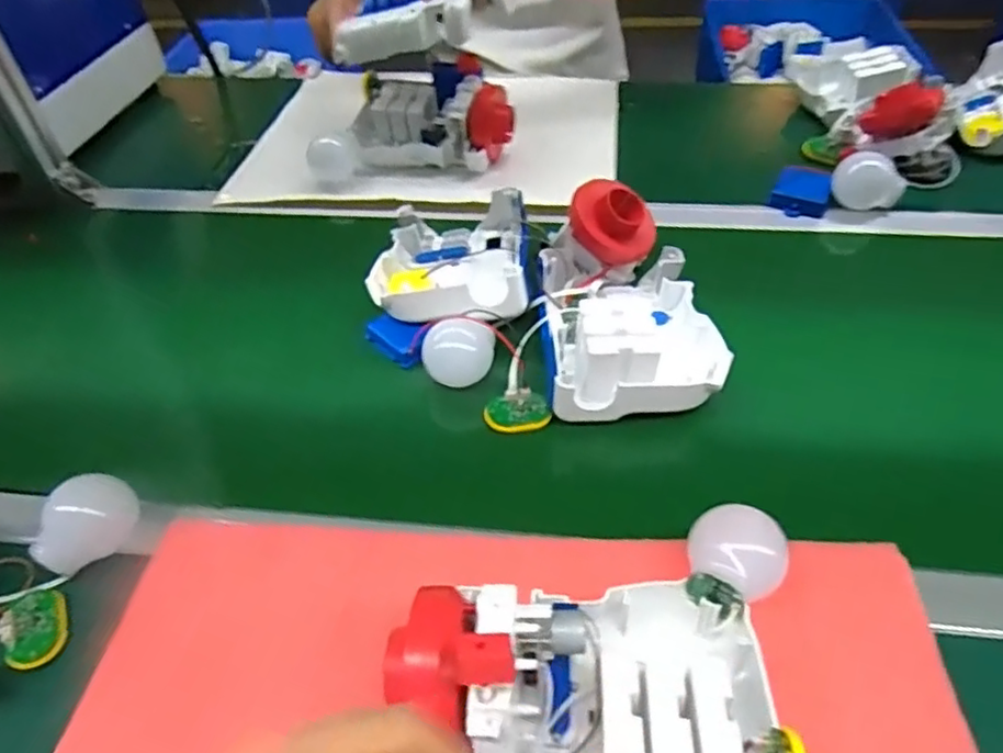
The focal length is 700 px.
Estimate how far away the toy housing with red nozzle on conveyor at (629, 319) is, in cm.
61.2
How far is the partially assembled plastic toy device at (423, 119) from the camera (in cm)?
87.0
